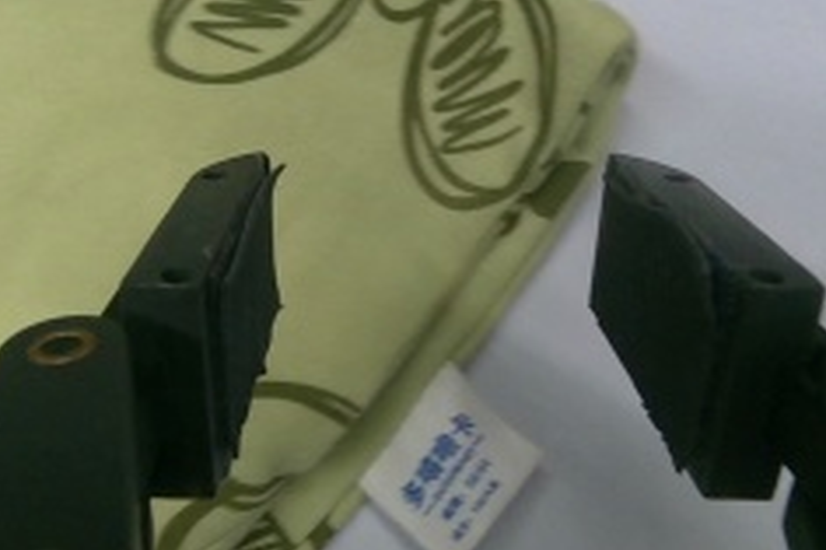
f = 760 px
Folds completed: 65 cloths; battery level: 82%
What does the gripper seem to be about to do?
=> pick up or fold the cloth
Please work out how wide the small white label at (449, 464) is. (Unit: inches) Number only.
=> 0.9
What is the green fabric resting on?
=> a white surface
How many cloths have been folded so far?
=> 65 cloths have been folded so far.
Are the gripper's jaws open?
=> Yes, they are open.
